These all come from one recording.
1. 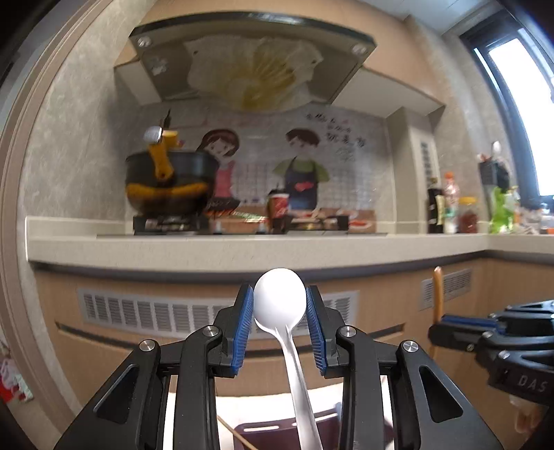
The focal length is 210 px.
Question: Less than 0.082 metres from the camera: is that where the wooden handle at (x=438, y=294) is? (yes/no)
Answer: no

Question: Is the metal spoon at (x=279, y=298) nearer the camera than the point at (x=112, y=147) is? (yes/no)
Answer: yes

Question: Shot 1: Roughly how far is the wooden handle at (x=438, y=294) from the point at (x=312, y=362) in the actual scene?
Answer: about 0.344 metres

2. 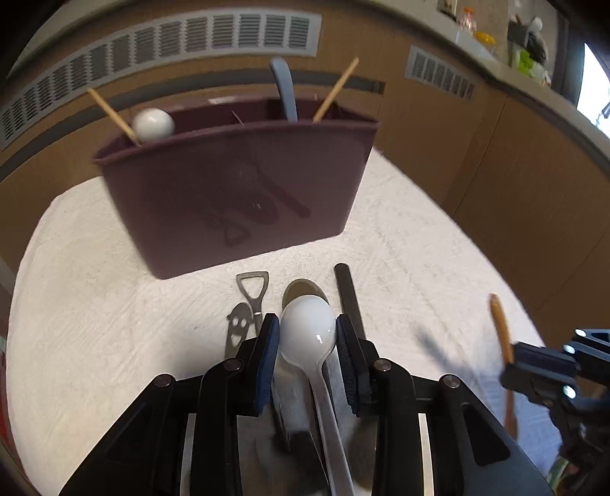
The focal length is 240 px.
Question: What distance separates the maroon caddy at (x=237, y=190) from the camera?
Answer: about 0.132 metres

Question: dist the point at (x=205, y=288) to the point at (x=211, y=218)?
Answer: about 0.053 metres

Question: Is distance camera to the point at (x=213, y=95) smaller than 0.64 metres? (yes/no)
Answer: yes

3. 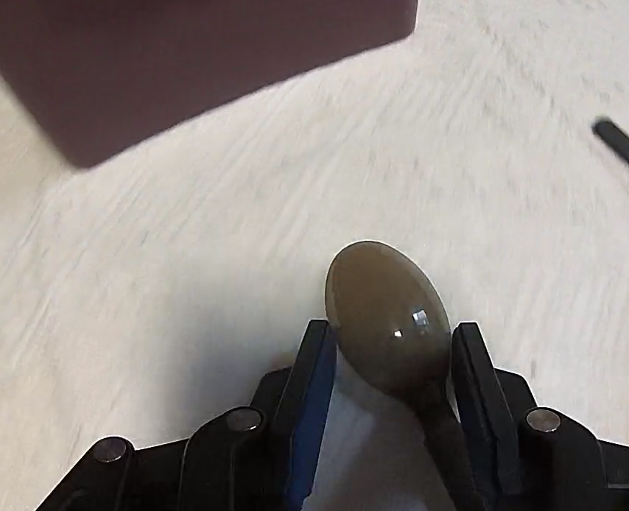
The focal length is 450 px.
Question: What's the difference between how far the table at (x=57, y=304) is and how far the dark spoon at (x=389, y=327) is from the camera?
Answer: about 0.026 metres

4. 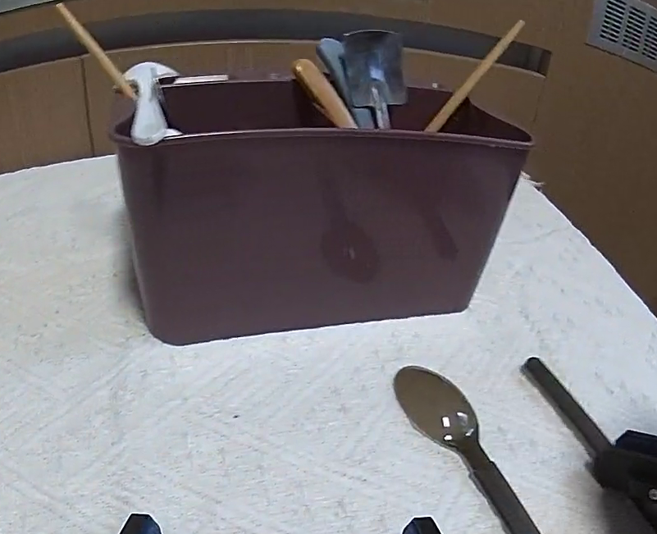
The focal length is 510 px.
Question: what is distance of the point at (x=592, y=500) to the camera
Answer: about 0.186 metres

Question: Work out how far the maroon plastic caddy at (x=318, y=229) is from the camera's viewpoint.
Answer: about 0.216 metres

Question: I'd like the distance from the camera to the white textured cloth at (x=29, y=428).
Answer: about 0.180 metres

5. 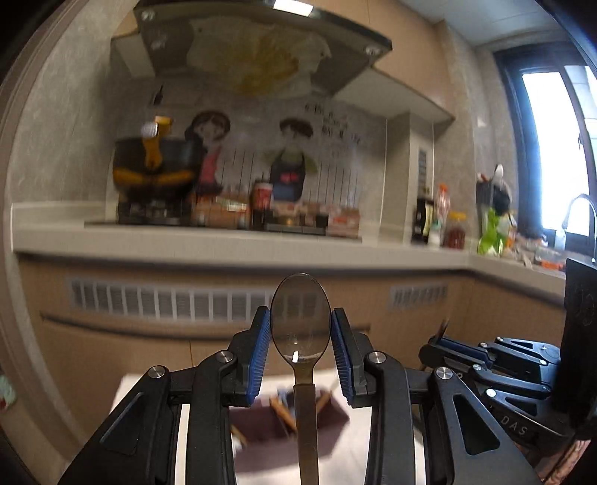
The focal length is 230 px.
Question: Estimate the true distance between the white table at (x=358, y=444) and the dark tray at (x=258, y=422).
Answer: about 0.193 metres

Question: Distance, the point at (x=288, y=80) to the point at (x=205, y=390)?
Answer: about 1.078 metres

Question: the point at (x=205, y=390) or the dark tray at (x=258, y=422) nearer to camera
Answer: the point at (x=205, y=390)

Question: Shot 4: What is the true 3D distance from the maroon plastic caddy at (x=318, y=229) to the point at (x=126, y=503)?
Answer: about 0.135 metres

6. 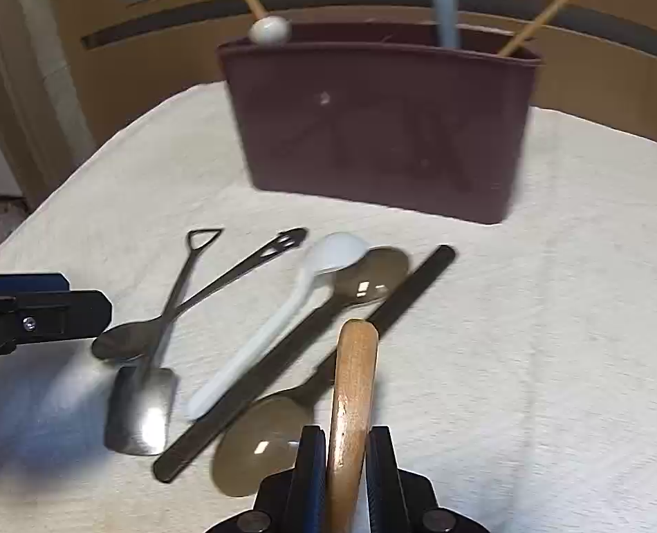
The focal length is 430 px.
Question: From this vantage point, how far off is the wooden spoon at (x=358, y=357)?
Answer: about 0.144 metres

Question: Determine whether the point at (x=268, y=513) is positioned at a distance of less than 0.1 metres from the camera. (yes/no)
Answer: yes

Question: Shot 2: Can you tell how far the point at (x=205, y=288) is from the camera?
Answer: about 0.159 metres

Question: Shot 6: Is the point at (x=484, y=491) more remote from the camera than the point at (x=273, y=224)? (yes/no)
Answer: no

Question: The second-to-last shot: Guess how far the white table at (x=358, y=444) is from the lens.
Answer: about 0.298 metres

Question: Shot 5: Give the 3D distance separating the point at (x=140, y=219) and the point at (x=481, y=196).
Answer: about 1.337 metres

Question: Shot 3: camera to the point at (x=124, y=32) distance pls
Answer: about 0.134 metres

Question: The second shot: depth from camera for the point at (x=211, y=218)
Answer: about 0.138 metres

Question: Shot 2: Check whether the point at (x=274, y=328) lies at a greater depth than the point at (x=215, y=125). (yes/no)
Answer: no

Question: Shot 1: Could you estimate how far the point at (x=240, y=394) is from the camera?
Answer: about 0.351 metres

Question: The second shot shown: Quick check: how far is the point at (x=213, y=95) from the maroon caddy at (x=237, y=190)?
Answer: about 0.262 metres

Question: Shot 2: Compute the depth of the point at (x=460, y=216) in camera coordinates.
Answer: about 0.683 metres

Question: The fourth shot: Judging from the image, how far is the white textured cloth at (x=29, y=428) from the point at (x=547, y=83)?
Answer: about 0.547 metres

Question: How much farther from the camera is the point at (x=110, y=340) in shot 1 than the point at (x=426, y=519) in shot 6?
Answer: 0.239 metres

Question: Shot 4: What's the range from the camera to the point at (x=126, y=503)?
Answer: about 0.161 metres

